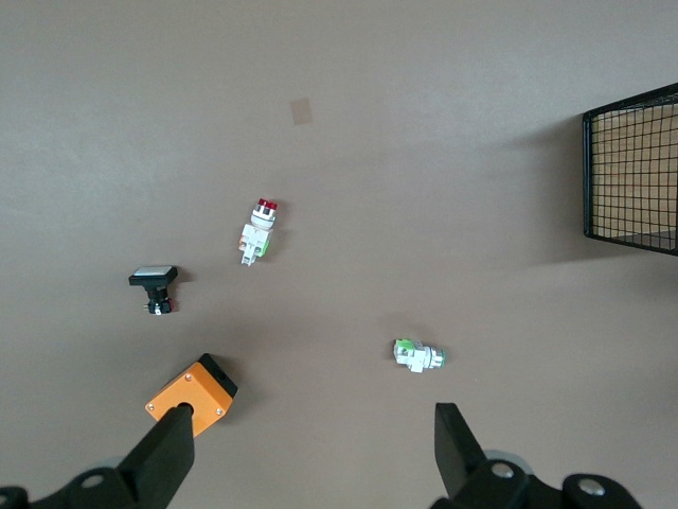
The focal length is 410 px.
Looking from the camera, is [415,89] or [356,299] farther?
[356,299]

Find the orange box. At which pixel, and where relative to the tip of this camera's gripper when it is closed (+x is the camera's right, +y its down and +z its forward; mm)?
(192, 393), offset (-176, 105, 343)

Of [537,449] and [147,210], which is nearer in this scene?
[147,210]

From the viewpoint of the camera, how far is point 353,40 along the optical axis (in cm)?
49.1

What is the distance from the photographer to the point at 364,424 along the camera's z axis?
1.932ft

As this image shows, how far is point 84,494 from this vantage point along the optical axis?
0.098 metres

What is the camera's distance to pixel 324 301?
0.554m

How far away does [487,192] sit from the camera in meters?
0.525

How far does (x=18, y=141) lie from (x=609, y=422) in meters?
0.885

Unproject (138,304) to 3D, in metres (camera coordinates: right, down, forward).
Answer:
(-0.277, 0.062, 0.555)

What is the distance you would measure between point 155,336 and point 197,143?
268mm

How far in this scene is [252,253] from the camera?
1.669 ft

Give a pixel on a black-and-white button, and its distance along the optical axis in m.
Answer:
[155, 287], 0.521 m

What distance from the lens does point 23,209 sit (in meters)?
0.531

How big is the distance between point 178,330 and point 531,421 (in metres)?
0.516

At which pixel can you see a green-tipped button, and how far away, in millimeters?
[421,357], 531 millimeters

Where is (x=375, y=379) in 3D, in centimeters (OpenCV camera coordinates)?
(4.7, 16.8, 57.5)

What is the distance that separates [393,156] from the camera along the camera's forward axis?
0.517 metres

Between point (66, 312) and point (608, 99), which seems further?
point (66, 312)

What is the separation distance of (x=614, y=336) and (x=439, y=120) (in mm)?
383
